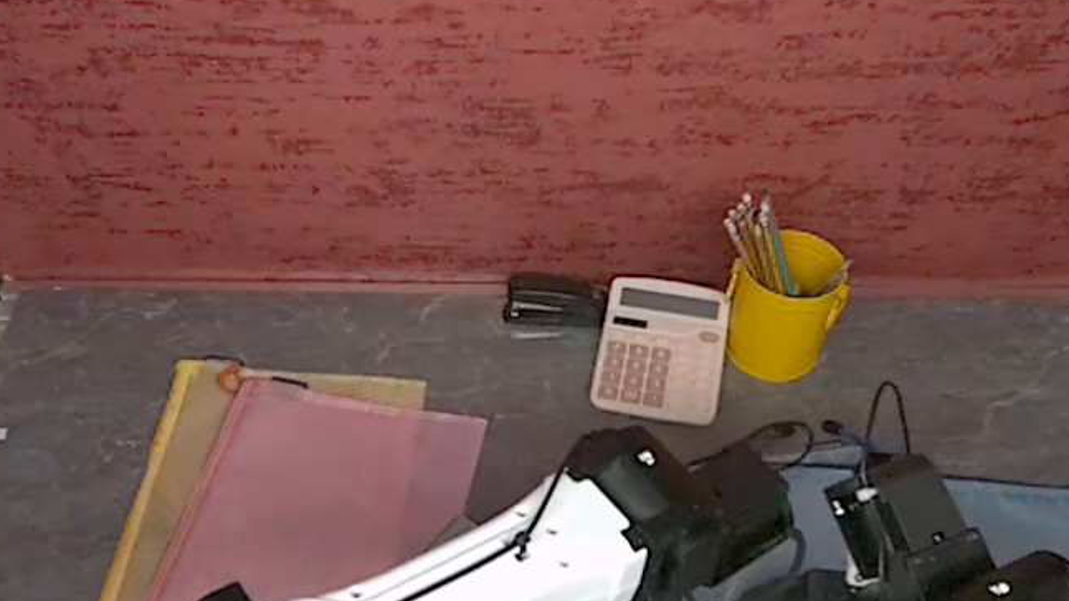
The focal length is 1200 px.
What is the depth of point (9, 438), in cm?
111.4
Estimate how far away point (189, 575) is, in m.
1.012
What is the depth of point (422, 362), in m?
1.183
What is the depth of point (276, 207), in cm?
118.0
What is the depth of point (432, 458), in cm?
109.9
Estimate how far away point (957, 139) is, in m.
1.114
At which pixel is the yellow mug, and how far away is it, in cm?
(777, 332), 112.3 cm
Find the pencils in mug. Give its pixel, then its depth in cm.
(754, 230), 105.6 cm
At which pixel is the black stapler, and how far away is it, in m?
(536, 304), 1.204 m
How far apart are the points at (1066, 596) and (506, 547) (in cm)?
28.4
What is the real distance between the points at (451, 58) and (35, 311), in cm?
50.3
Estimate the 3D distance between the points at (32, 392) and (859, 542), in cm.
81.4
